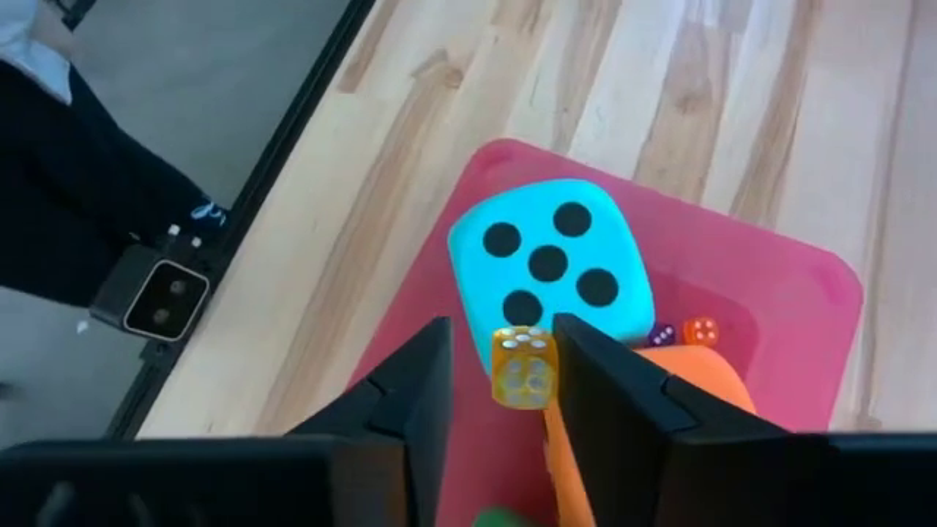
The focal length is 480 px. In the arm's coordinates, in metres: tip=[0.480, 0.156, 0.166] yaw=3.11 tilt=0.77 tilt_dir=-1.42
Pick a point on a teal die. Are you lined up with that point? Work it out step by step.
Teal die: pixel (545, 255)
Where the gripper would land if it went straight down: (511, 343)
Gap right in the image ≈ 0.010 m
Gap up in the image ≈ 0.057 m
Image right, in the arm's axes = (cos(yaw), sin(yaw)) = (cos(3.11), sin(3.11)) = (-1.000, 0.032)
Image up, in the arm's axes = (-sin(yaw), cos(yaw)) = (-0.032, -1.000)
Move = gap right * image right + gap up * image up = 0.010 * (-1.000, 0.032) + 0.057 * (-0.032, -1.000) = (-0.012, -0.057) m
Target = tip + move = (0.480, 0.156) + (-0.012, -0.057) = (0.468, 0.099) m
Distance to move = sqrt((-0.012)^2 + (-0.057)^2) = 0.058 m
Lined up (within 0.02 m)? 0.058 >= 0.02, so no
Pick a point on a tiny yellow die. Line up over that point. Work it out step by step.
Tiny yellow die: pixel (524, 360)
Where the gripper would land if it went straight down: (511, 343)
Gap right in the image ≈ 0.004 m
Gap up in the image ≈ -0.006 m
Image right, in the arm's axes = (cos(yaw), sin(yaw)) = (cos(3.11), sin(3.11)) = (-1.000, 0.032)
Image up, in the arm's axes = (-sin(yaw), cos(yaw)) = (-0.032, -1.000)
Move = gap right * image right + gap up * image up = 0.004 * (-1.000, 0.032) + (-0.006) * (-0.032, -1.000) = (-0.004, 0.006) m
Target = tip + move = (0.480, 0.156) + (-0.004, 0.006) = (0.476, 0.162) m
Distance to move = sqrt((-0.004)^2 + 0.006^2) = 0.007 m
Lined up to begin with (within 0.02 m)? 0.007 < 0.02, so yes
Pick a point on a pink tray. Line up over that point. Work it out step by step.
Pink tray: pixel (734, 273)
Where the gripper would land if it went straight down: (511, 343)
Gap right in the image ≈ 0.119 m
Gap up in the image ≈ 0.075 m
Image right, in the arm's axes = (cos(yaw), sin(yaw)) = (cos(3.11), sin(3.11)) = (-1.000, 0.032)
Image up, in the arm's axes = (-sin(yaw), cos(yaw)) = (-0.032, -1.000)
Move = gap right * image right + gap up * image up = 0.119 * (-1.000, 0.032) + 0.075 * (-0.032, -1.000) = (-0.121, -0.071) m
Target = tip + move = (0.480, 0.156) + (-0.121, -0.071) = (0.359, 0.085) m
Distance to move = sqrt((-0.121)^2 + (-0.071)^2) = 0.140 m
Lined up to begin with (within 0.02 m)? 0.140 >= 0.02, so no
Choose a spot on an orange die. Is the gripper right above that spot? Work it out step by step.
Orange die: pixel (700, 330)
Where the gripper would land if it went straight down: (511, 343)
Gap right in the image ≈ 0.093 m
Gap up in the image ≈ 0.041 m
Image right, in the arm's axes = (cos(yaw), sin(yaw)) = (cos(3.11), sin(3.11)) = (-1.000, 0.032)
Image up, in the arm's axes = (-sin(yaw), cos(yaw)) = (-0.032, -1.000)
Move = gap right * image right + gap up * image up = 0.093 * (-1.000, 0.032) + 0.041 * (-0.032, -1.000) = (-0.094, -0.038) m
Target = tip + move = (0.480, 0.156) + (-0.094, -0.038) = (0.386, 0.118) m
Distance to move = sqrt((-0.094)^2 + (-0.038)^2) = 0.101 m
Lined up (within 0.02 m)? 0.101 >= 0.02, so no
